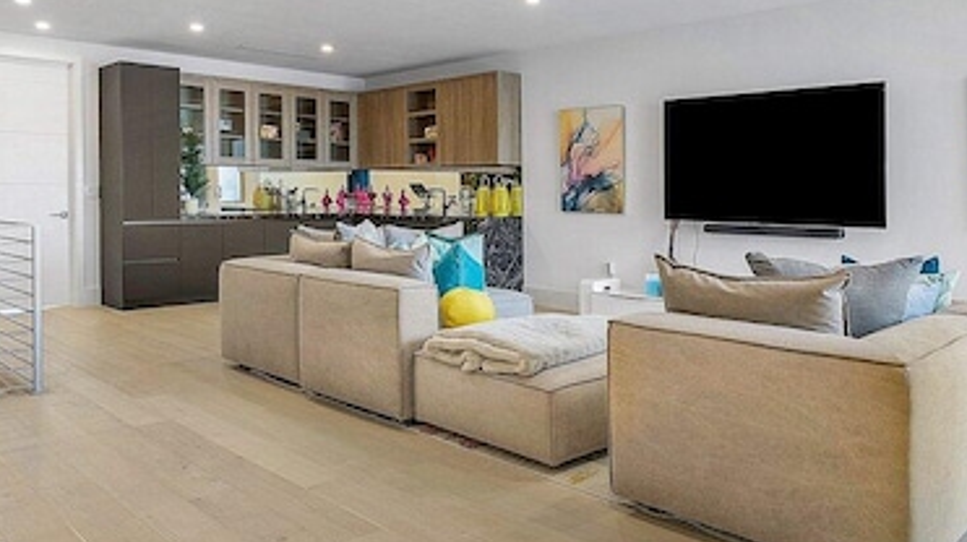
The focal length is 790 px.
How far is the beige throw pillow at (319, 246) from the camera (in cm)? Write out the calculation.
Opposite edges: (288, 244), (351, 253)
Physical size ≈ 36.6 cm
Apparent size = √((351 - 288)² + (253 - 244)²) = 64 px
Depth = focal length · physical size / apparent size = 790 · 36.6 / 64 = 451.8 cm
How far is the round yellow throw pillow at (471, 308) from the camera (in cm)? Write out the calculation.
Opposite edges: (438, 310), (496, 310)
Physical size ≈ 30.3 cm
Apparent size = 496 - 438 = 58 px
Depth = focal length · physical size / apparent size = 790 · 30.3 / 58 = 412.7 cm
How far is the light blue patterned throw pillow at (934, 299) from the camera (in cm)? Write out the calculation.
Opposite edges: (906, 297), (952, 297)
Physical size ≈ 16.6 cm
Apparent size = 952 - 906 = 46 px
Depth = focal length · physical size / apparent size = 790 · 16.6 / 46 = 285.1 cm
